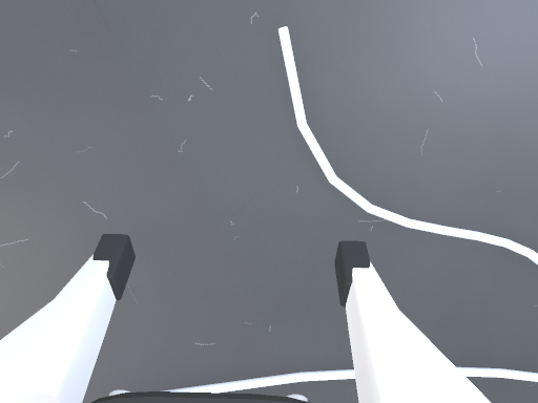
Estimate the distance between the fingertips and the point at (x=85, y=67). In cm, please. Roughly is fine. Say it as you would aloud.
Eight centimetres.
how much further forward from fingertips to the point at (x=164, y=144)
In cm, please. Roughly is fine. Say it as you would aloud.
Three centimetres.
Determine how far the end effector tips are from the point at (x=410, y=142). In cm, please. Roughly is fine. Say it as you would aloud.
Eight centimetres.
can u tell if the point at (x=164, y=144) is left or right of gripper
Left.
